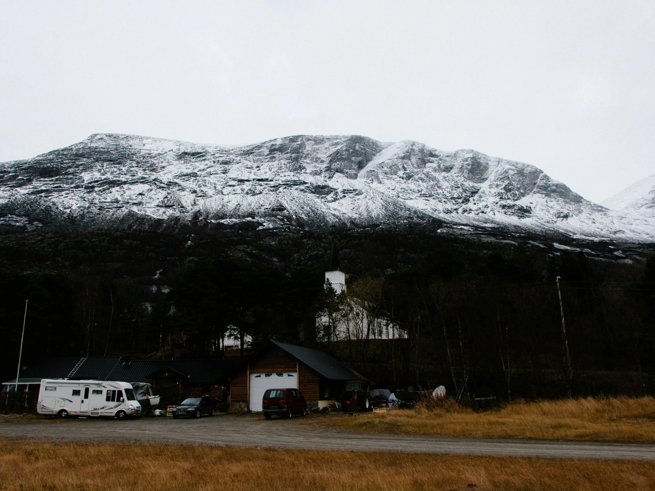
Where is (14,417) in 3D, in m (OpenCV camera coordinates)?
(-18.91, 10.46, 29.89)

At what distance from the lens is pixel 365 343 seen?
157 ft

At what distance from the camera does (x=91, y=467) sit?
36.2 feet

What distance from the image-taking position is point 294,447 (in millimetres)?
14924

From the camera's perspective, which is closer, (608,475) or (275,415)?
(608,475)

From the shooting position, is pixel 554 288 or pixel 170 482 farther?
pixel 554 288

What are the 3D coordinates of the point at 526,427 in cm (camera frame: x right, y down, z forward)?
(710, 653, 1791)

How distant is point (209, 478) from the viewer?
9734 millimetres

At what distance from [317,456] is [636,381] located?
29.8 metres

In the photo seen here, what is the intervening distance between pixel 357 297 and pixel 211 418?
22.2m

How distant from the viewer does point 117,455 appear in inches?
514

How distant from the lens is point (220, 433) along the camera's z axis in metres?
20.0

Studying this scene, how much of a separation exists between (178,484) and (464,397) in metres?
24.4

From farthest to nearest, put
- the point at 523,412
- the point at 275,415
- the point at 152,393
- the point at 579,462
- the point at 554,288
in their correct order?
1. the point at 554,288
2. the point at 152,393
3. the point at 275,415
4. the point at 523,412
5. the point at 579,462

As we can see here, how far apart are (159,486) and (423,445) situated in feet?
28.3

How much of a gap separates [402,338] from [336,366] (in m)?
11.7

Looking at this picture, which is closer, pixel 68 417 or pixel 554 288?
pixel 68 417

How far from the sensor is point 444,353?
132ft

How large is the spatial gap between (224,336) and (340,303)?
42.1 ft

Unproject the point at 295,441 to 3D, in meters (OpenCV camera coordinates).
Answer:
(-1.07, 6.58, 16.68)

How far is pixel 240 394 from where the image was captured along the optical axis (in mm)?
34743

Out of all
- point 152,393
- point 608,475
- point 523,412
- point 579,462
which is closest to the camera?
point 608,475

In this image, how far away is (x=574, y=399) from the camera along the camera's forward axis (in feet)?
79.3
